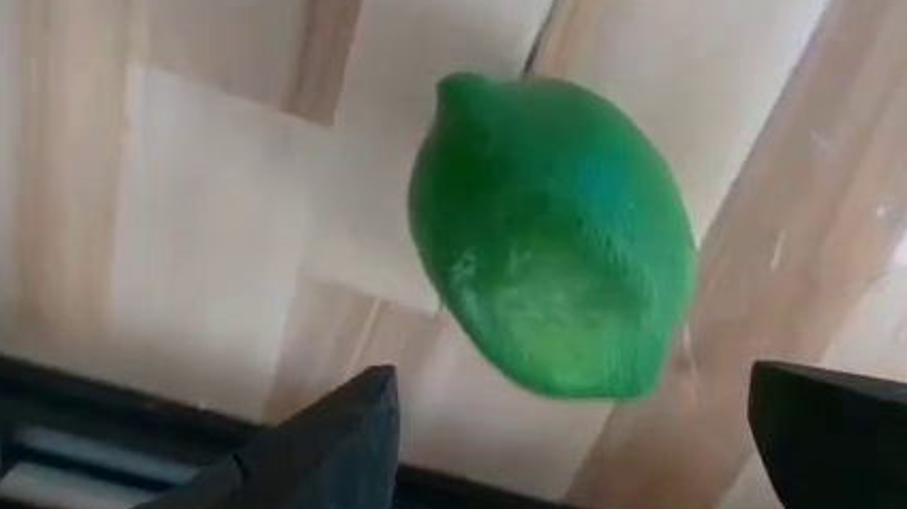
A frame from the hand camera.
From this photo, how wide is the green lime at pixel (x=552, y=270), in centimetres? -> A gripper closing on the green lime at pixel (x=552, y=270) needs an opening of about 5.3 cm.
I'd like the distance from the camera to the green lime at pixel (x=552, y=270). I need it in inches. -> The green lime at pixel (x=552, y=270) has a depth from the camera of 4.5 in.
